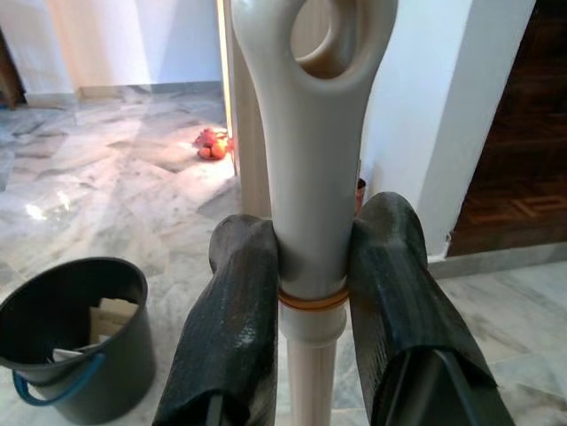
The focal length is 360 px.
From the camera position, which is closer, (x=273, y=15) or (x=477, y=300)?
(x=273, y=15)

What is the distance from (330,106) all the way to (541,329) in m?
1.249

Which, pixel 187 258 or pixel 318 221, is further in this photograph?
pixel 187 258

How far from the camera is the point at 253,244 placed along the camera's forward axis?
0.081 metres

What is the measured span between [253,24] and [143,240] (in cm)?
141.3

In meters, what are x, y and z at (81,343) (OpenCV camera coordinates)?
(-0.508, 0.324, 0.889)

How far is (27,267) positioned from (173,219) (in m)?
0.513

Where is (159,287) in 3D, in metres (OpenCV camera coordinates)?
(-0.412, 0.241, 1.157)

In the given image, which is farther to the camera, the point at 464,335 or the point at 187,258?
the point at 187,258

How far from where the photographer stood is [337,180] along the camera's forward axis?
0.255 feet

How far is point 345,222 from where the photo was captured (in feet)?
0.283

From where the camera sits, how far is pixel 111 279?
0.875 metres

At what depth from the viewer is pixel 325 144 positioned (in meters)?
0.071

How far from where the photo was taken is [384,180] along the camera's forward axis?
1195 mm

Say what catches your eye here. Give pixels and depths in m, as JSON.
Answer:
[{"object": "broom handle", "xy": [310, 177], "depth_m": 0.076}]

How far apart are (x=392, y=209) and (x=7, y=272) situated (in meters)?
1.491

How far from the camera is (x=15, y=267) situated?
1231 millimetres

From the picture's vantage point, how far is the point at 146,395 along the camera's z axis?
2.868 ft
